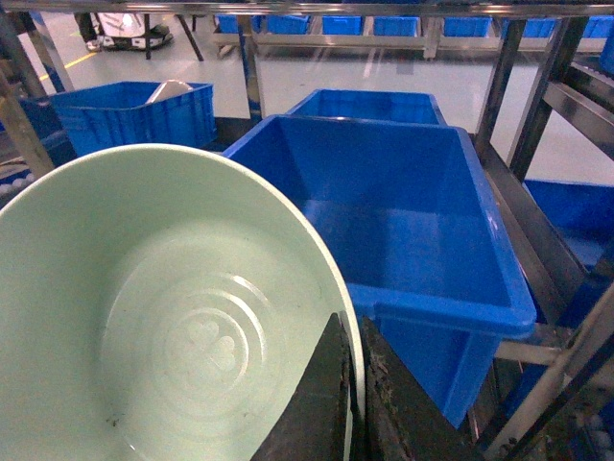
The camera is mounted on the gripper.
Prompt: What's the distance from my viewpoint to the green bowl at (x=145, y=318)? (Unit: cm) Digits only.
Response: 13.3

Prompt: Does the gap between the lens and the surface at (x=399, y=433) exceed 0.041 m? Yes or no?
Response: Yes

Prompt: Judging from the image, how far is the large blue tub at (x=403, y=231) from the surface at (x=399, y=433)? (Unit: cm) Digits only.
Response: 65.4

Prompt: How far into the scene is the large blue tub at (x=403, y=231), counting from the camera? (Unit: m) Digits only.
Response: 0.699

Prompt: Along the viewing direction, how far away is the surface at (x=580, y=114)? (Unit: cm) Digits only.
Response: 78.1

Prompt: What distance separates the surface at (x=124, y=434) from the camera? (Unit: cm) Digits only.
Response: 12.7

